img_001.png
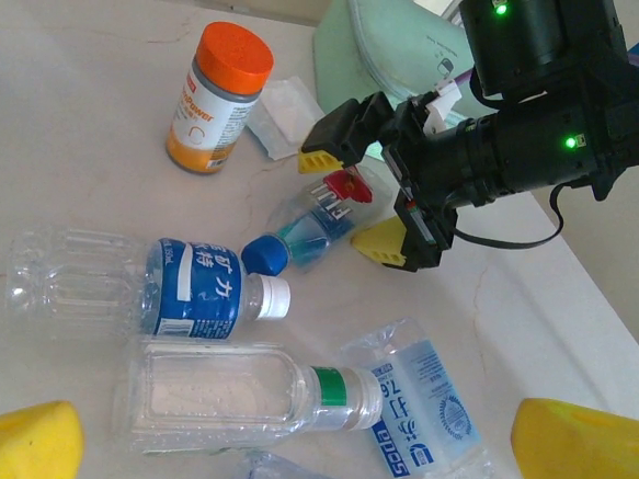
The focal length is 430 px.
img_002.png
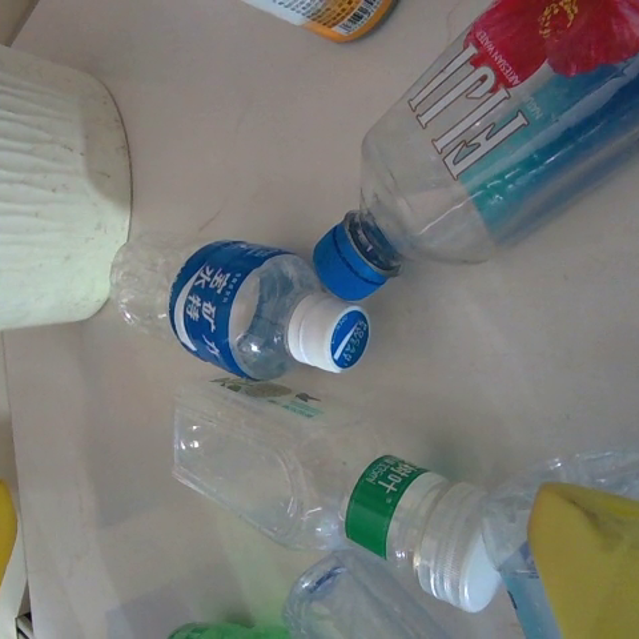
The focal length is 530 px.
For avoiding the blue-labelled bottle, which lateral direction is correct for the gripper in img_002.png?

Left

